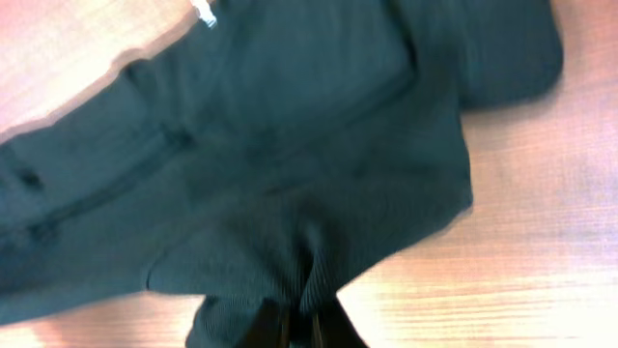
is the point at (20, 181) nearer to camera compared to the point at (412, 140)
no
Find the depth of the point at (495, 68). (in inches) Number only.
8.6
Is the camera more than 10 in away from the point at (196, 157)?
yes
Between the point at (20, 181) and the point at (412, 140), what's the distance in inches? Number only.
18.4
